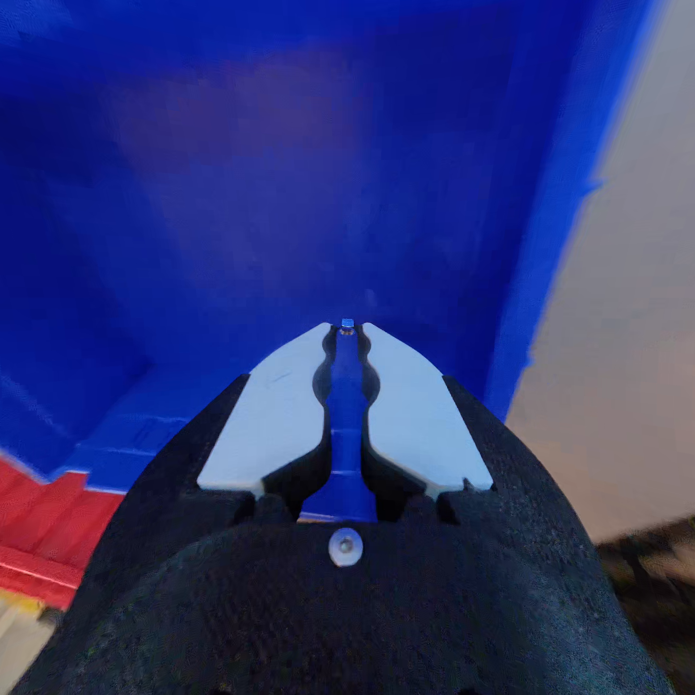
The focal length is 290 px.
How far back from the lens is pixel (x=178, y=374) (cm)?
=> 25.1 centimetres
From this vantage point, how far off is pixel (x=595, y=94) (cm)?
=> 8.0 centimetres
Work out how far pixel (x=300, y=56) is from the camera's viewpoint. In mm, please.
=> 120 millimetres
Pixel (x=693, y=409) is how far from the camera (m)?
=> 0.196 metres
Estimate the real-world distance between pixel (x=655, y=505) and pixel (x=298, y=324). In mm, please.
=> 355 millimetres
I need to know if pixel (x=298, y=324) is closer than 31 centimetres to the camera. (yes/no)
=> yes
